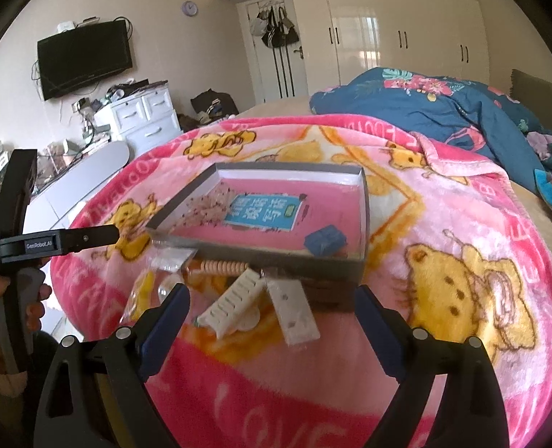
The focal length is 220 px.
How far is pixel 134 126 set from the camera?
3.791 feet

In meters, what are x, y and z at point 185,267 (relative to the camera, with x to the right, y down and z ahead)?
(-0.108, 0.052, 0.246)

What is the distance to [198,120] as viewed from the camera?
181.9 cm

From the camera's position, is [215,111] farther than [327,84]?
No

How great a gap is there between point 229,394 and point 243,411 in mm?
21

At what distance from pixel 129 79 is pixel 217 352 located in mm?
1806

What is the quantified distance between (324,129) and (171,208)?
17.99 inches

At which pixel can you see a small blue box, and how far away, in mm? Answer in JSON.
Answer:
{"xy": [326, 239], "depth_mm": 251}

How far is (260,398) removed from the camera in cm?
14.4

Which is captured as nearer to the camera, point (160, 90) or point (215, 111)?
point (160, 90)

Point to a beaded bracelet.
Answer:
[219,268]

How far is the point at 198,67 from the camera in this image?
1916 mm

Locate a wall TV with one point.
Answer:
[83,57]

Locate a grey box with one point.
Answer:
(362, 225)

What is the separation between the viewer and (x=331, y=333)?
184 millimetres

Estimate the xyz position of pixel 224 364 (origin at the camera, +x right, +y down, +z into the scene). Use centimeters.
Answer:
(-4.7, 13.0, 17.1)

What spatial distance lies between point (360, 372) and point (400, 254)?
0.16 metres

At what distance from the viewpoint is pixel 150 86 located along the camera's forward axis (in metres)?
1.16

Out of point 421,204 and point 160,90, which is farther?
point 160,90

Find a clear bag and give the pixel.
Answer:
(206,209)

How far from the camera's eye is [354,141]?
524 mm

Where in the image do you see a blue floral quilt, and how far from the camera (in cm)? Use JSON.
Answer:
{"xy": [435, 98], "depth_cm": 41.9}

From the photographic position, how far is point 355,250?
262 millimetres
